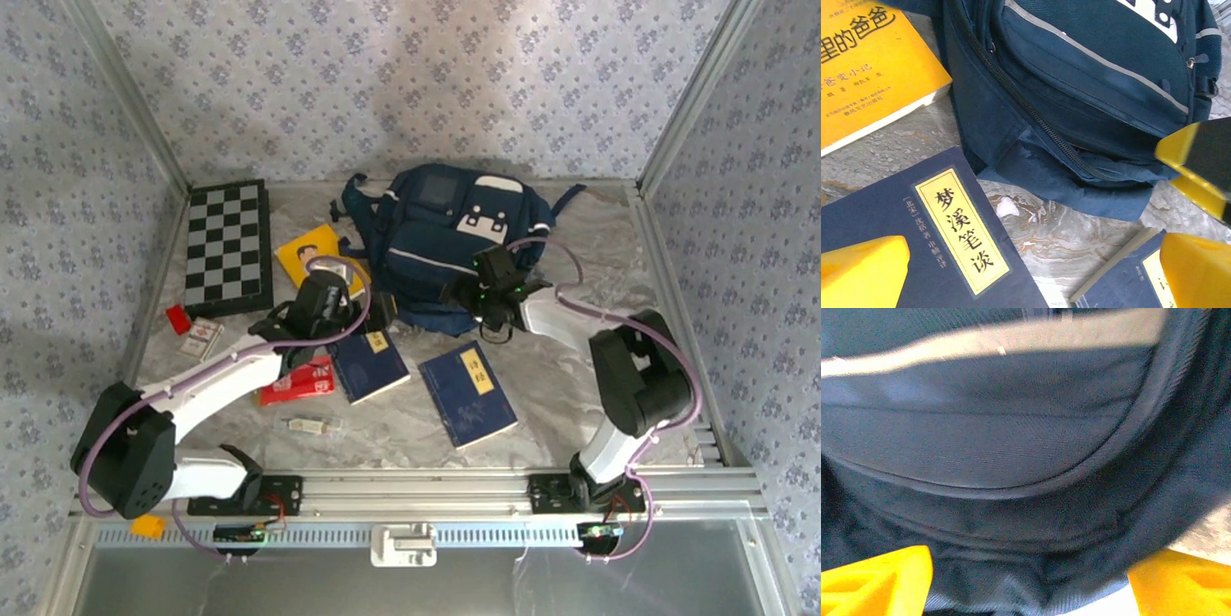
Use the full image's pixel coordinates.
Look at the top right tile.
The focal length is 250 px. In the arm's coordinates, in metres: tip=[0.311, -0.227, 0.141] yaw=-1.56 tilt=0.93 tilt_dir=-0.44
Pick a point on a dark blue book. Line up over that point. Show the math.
Dark blue book: at (942, 231)
Spot straight below the gripper: (954, 245)
Gap right in the image ~ -0.009 m
Gap up in the image ~ 0.009 m
Image right, in the arm's axes = (cos(yaw), sin(yaw)) = (cos(-1.56), sin(-1.56)) = (0.011, -1.000)
Image up, in the arm's axes = (-sin(yaw), cos(yaw)) = (1.000, 0.011)
Move = gap right * image right + gap up * image up = -0.009 * (0.011, -1.000) + 0.009 * (1.000, 0.011) = (0.009, 0.009) m
New position = tip + move = (0.311, -0.227) + (0.009, 0.009) = (0.320, -0.218) m
Distance to move = sqrt(0.009**2 + 0.009**2) = 0.013 m
Lined up before moving (within 0.02 m)? 0.013 < 0.02, so yes
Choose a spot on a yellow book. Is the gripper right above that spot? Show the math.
Yellow book: at (866, 71)
Spot straight below the gripper: (954, 245)
Gap right in the image ~ -0.079 m
Gap up in the image ~ 0.120 m
Image right, in the arm's axes = (cos(yaw), sin(yaw)) = (cos(-1.56), sin(-1.56)) = (0.011, -1.000)
Image up, in the arm's axes = (-sin(yaw), cos(yaw)) = (1.000, 0.011)
Move = gap right * image right + gap up * image up = -0.079 * (0.011, -1.000) + 0.120 * (1.000, 0.011) = (0.119, 0.080) m
New position = tip + move = (0.311, -0.227) + (0.119, 0.080) = (0.430, -0.147) m
Distance to move = sqrt(0.119**2 + 0.080**2) = 0.143 m
Lined up (within 0.02 m)? 0.143 >= 0.02, so no
